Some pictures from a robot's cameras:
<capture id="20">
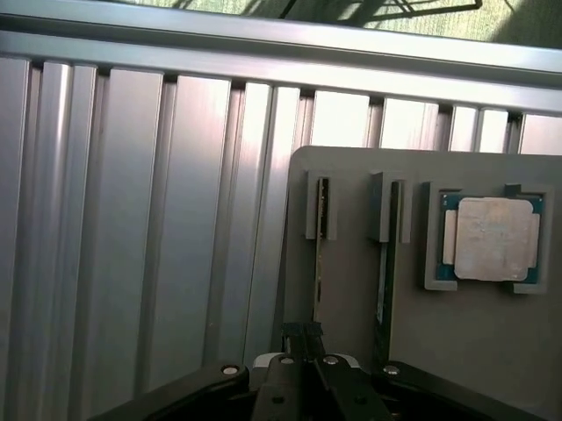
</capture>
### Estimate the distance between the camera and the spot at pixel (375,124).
19.9 centimetres

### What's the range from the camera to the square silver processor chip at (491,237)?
17.7 centimetres

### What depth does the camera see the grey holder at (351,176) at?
19.2 centimetres

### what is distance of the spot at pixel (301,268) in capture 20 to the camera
19.5 centimetres

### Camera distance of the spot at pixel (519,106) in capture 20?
19.5 centimetres

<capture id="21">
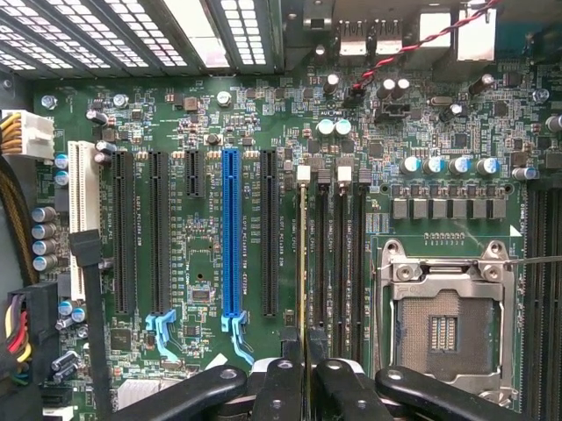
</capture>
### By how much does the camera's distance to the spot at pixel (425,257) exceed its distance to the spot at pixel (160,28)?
4.8 centimetres

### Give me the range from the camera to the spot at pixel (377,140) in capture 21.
18.8 centimetres

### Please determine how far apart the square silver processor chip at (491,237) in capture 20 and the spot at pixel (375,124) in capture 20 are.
8.7 centimetres

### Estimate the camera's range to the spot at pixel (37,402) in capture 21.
17.6 centimetres

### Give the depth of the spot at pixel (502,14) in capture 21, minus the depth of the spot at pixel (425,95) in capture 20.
-3.5 centimetres

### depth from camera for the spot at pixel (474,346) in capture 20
19.3 centimetres

